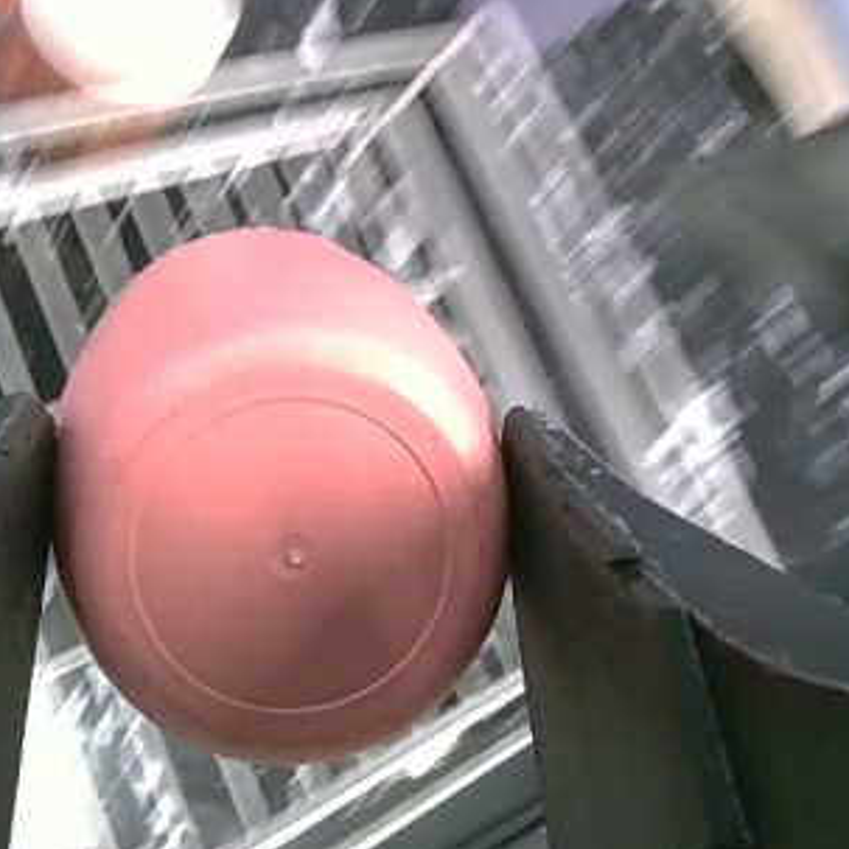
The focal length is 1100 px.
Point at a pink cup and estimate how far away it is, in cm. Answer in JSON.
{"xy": [284, 486], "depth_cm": 12.2}
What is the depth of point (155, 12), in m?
0.451
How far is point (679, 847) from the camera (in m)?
0.084
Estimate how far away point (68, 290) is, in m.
0.484
